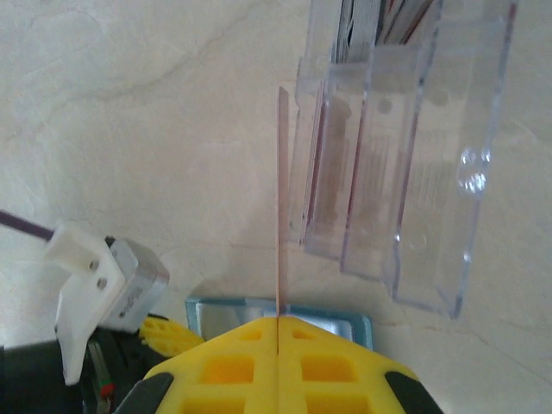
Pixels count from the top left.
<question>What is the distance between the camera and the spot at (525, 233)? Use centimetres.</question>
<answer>about 18.7 centimetres</answer>
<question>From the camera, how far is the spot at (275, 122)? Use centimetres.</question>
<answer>about 24.4 centimetres</answer>
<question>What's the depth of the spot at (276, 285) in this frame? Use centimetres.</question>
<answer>about 25.1 centimetres</answer>
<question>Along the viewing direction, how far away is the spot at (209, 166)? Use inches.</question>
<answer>about 10.6 inches</answer>
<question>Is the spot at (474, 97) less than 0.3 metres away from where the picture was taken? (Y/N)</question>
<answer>Y</answer>
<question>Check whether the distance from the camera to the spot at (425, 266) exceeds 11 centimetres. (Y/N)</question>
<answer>Y</answer>
